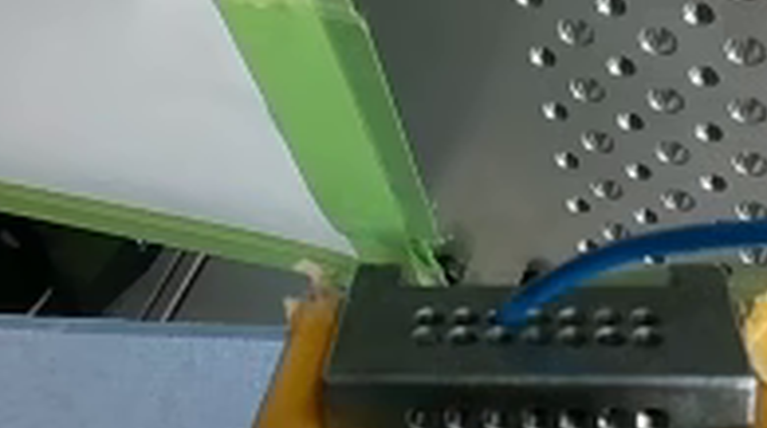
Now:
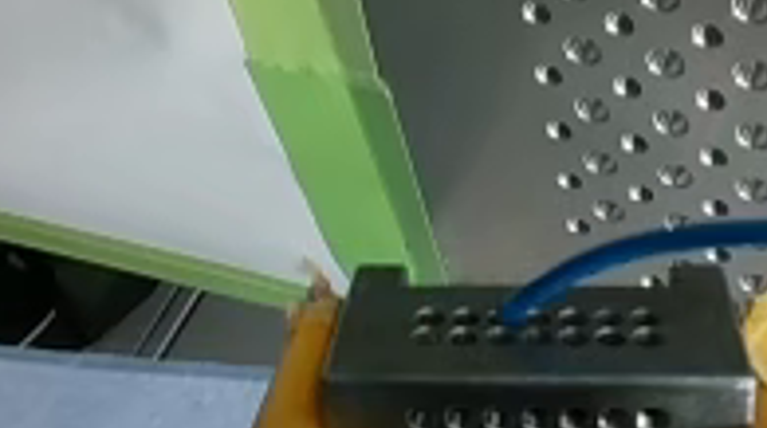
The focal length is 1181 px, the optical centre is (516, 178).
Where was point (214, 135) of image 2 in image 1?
[189, 82]
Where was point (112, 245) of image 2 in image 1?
[94, 207]
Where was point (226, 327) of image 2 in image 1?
[226, 292]
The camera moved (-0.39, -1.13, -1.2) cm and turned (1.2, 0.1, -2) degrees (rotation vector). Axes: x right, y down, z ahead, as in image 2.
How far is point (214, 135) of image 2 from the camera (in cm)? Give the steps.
Match in image 1: (189, 82)
Lens distortion: small
Corrected for the turn = (189, 82) rotated by (-1.2, -0.1, 2) degrees = (190, 95)
Disparity in y = 95 − 135 = -40 px
Pixels from centre = 95 − 178 = -83 px
Depth = (focal length × move down − pixels from centre × move ahead) / disparity = (1181 × (-1.13) − (-83) × (-1.2)) / (-40) = (-1334.53 − 99.6) / (-40) = -1434.13 / (-40) = 35.9 cm
